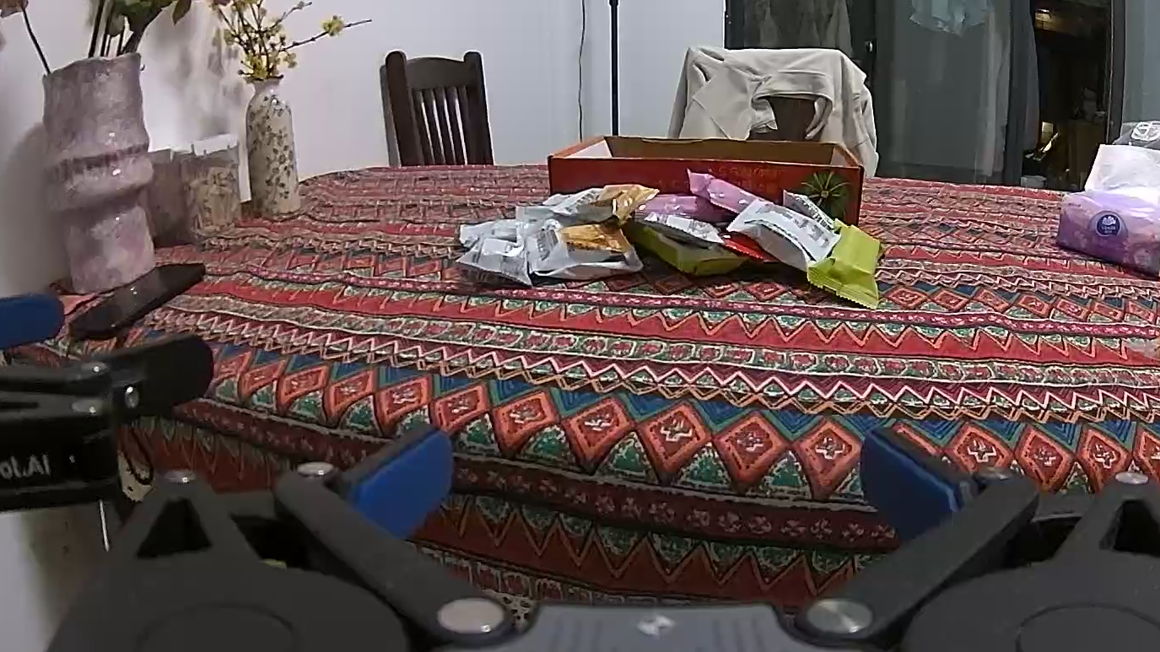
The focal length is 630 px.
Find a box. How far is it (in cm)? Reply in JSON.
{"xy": [766, 168], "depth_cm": 61.2}
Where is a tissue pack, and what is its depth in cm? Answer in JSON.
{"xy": [1131, 233], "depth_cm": 50.4}
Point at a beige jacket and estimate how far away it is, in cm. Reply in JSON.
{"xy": [724, 92], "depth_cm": 157.4}
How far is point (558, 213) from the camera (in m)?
0.55
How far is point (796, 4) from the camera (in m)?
2.38
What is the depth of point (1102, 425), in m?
0.26
